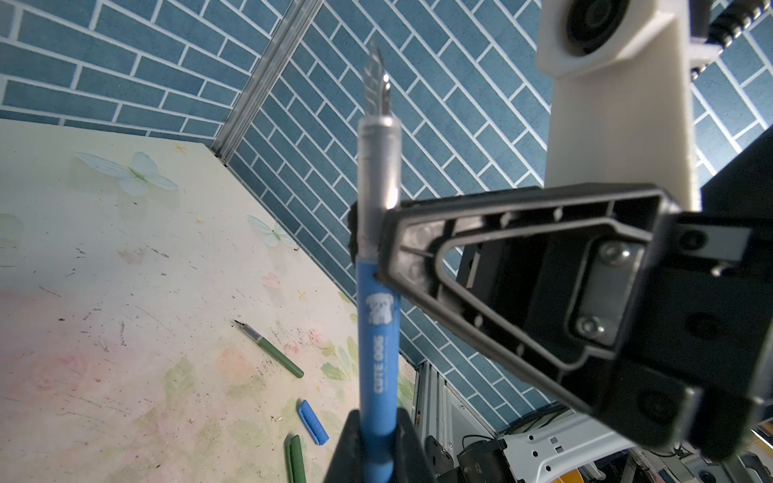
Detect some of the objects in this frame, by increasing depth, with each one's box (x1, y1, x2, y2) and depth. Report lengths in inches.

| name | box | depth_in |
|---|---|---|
| blue pen cap | [298, 400, 329, 445] | 14.4 |
| green fountain pen | [234, 320, 304, 378] | 15.3 |

